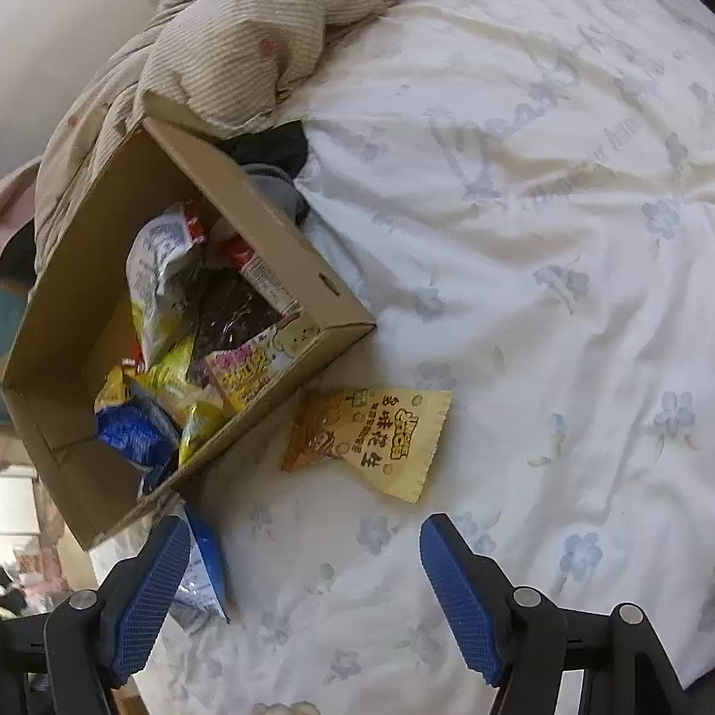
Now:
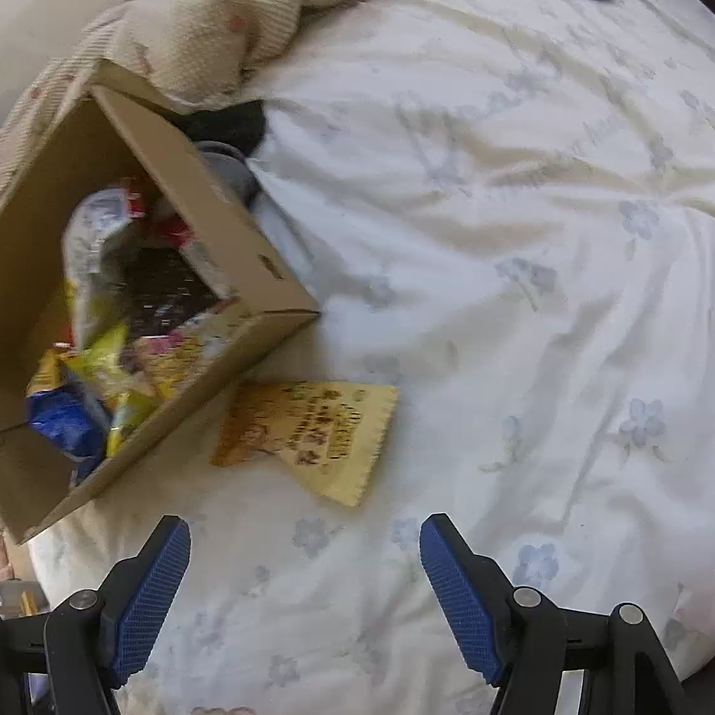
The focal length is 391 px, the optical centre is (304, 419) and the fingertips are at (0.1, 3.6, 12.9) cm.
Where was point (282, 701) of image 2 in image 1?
[342, 694]
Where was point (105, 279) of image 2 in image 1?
[171, 300]
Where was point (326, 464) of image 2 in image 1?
[388, 464]
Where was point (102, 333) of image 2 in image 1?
[169, 350]
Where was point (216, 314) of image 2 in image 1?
[280, 330]
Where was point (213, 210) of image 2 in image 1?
[271, 232]
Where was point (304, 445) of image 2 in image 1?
[367, 448]
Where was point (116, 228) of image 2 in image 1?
[178, 251]
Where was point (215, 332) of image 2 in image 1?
[281, 346]
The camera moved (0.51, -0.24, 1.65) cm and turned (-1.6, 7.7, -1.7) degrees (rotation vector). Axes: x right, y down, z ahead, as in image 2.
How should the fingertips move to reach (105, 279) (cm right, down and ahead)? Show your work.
In image 1: (171, 300)
Lens distortion: too large to triangulate
Depth ≈ 20.1 cm
Right of the camera ≈ -11.8 cm
Down from the camera ≈ -8.3 cm
From the fingertips = (right, down, depth) − fingertips = (-11.8, -8.3, 20.1) − (0.1, 3.6, 12.9) = (-11.9, -11.9, 7.2) cm
Between the fingers? no
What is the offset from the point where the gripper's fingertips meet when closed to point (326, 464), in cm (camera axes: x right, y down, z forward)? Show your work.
In image 1: (388, 464)
Lens distortion: too large to triangulate
Depth ≈ 18.1 cm
Right of the camera = (x − centre x) × depth ÷ focal length = (326 − 304) × 18.1 ÷ 391 = 1.0 cm
Down from the camera = (y − centre y) × depth ÷ focal length = (464 − 419) × 18.1 ÷ 391 = 2.1 cm
From the fingertips = (right, down, depth) − fingertips = (1.0, 2.1, 18.1) − (0.1, 3.6, 12.9) = (0.9, -1.5, 5.2) cm
Between the fingers? no
